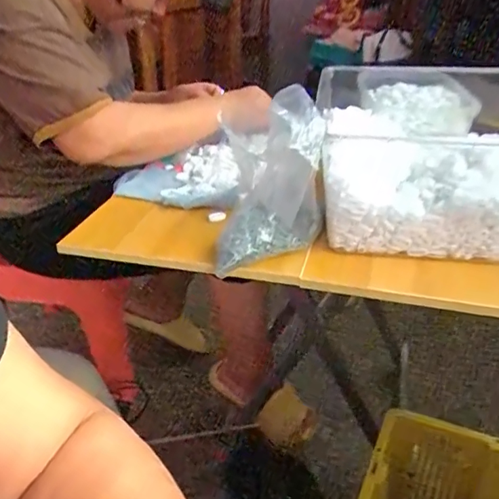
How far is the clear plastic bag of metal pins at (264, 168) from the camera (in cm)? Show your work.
Opposite edges: (298, 84), (221, 277)
True size ≈ 22.1 cm
Apparent size = sqrt((298 - 221)^2 + (277 - 84)^2) = 208 px
Focal length ≈ 490 px
Distance from the camera = focal length * true size / apparent size = 490 * 22.1 / 208 = 52.1 cm
